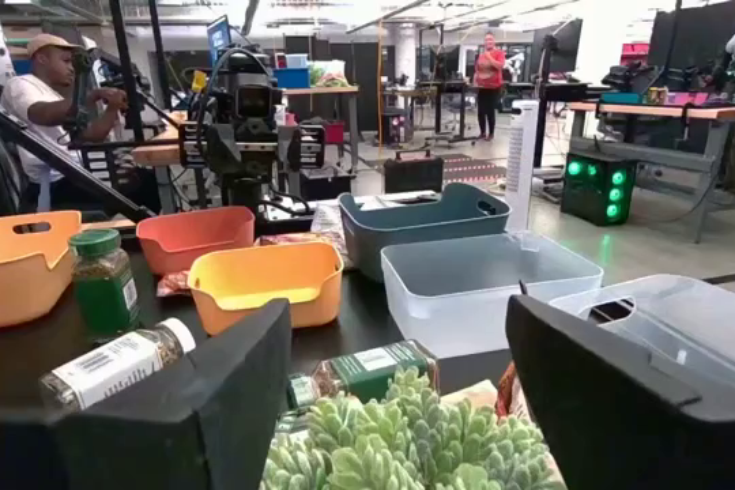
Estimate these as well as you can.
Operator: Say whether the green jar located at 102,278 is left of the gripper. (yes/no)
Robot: Yes.
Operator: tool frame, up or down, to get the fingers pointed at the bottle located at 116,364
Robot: down
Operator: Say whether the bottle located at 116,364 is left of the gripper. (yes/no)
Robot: Yes.
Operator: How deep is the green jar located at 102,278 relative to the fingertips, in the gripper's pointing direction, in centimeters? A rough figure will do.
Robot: 28
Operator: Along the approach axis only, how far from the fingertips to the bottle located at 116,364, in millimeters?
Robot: 180
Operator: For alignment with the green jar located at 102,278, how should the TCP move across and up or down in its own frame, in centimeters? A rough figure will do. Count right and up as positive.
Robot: (-25, -12)
